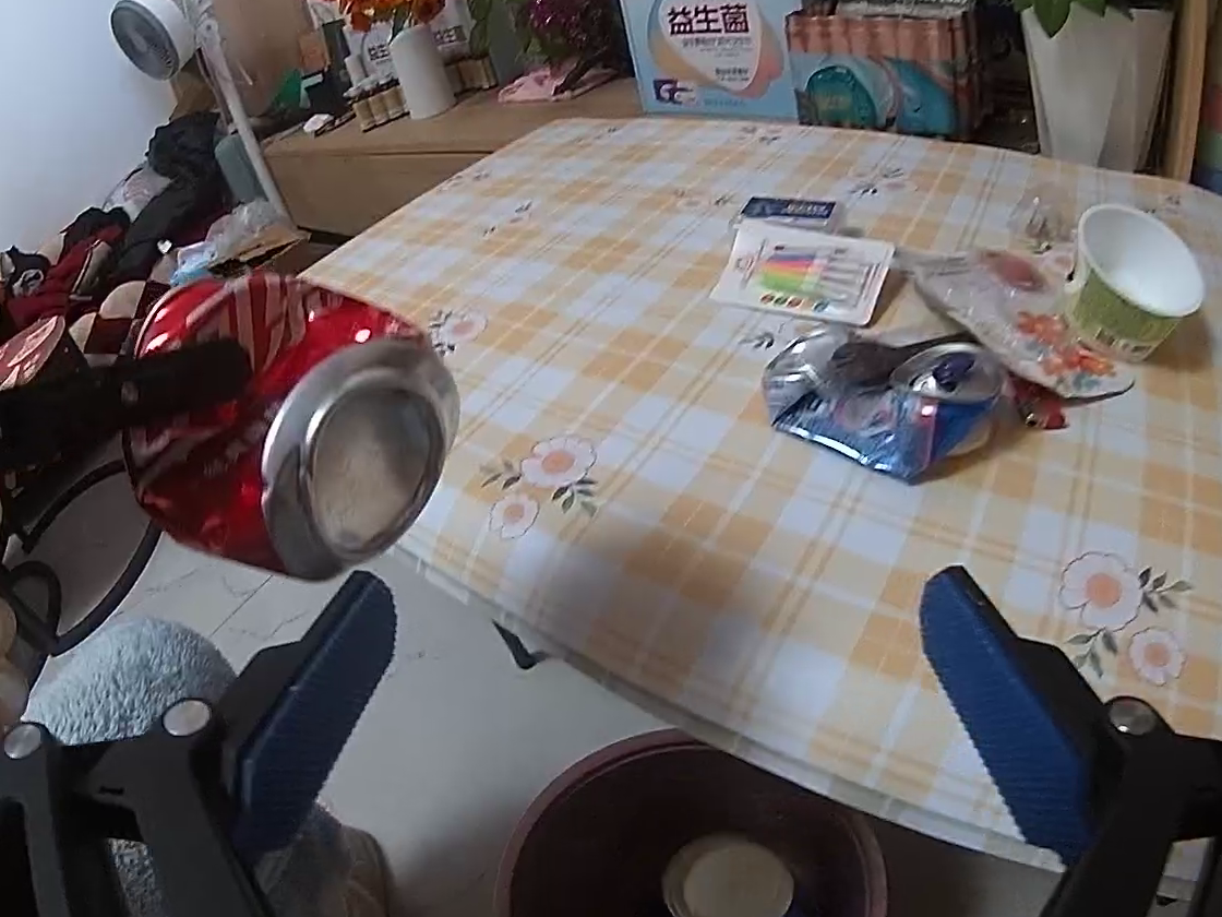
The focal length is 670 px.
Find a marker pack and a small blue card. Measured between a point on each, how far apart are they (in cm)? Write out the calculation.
Marker pack: pixel (809, 264), depth ≈ 41.4 cm
Small blue card: pixel (788, 207), depth ≈ 47.2 cm
Gap in the image plane ≈ 5.4 cm
Depth gap = 47.2 − 41.4 = 5.8 cm
Straight-line distance = √(gap in the image plane² + depth gap²) = √(5.4² + 5.8²) = 7.9 cm
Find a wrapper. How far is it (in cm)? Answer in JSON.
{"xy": [1029, 313], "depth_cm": 36.0}
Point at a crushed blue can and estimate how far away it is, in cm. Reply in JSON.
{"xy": [890, 404], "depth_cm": 30.8}
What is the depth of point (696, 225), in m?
0.530
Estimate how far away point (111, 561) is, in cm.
102.4
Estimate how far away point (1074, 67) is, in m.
0.501
